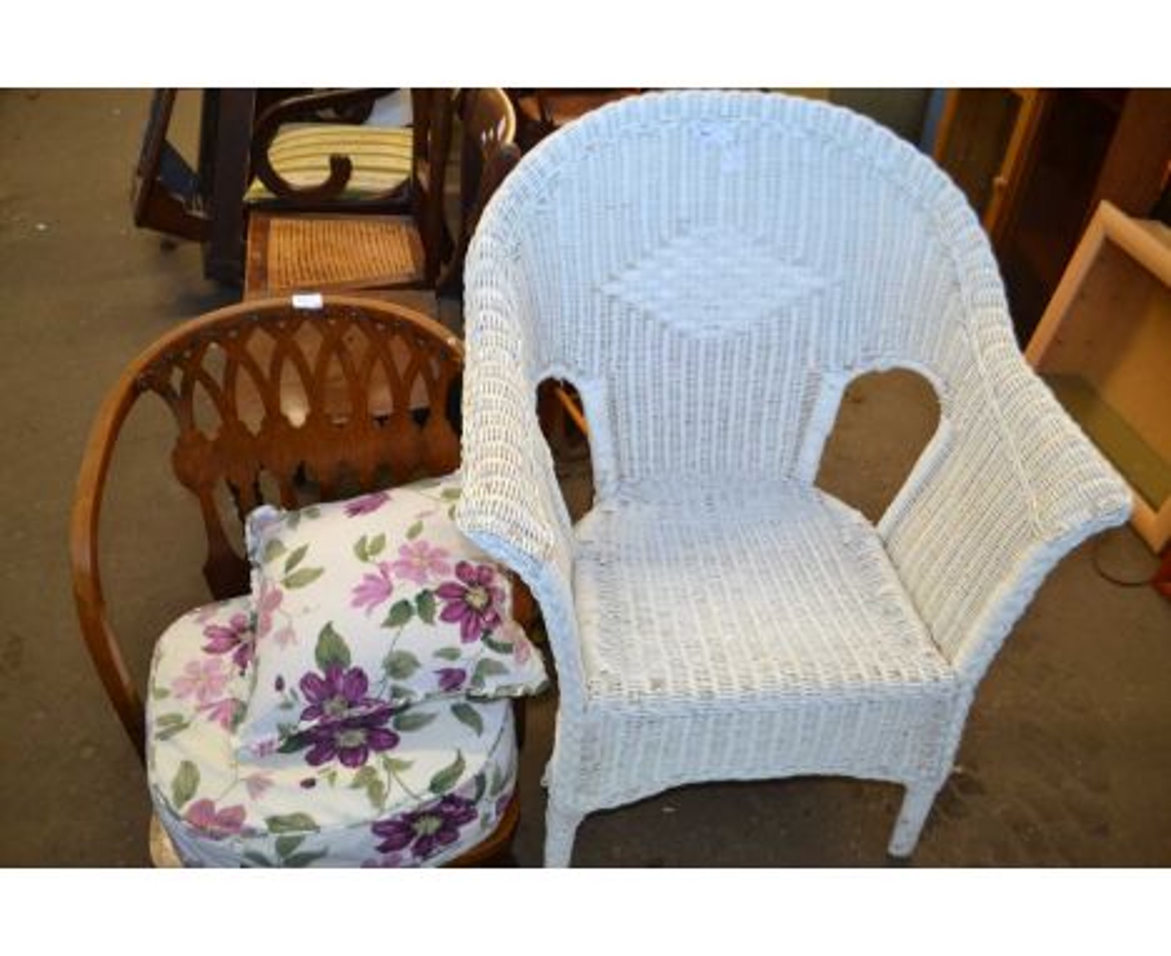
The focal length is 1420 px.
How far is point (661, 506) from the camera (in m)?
1.86
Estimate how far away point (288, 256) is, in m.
2.40
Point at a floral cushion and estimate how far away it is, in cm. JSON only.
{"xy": [319, 797], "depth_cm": 158.5}
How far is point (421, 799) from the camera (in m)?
1.59
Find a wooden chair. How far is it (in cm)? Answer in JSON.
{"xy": [276, 439], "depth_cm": 185.0}
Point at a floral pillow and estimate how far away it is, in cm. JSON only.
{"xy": [374, 619], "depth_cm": 161.4}
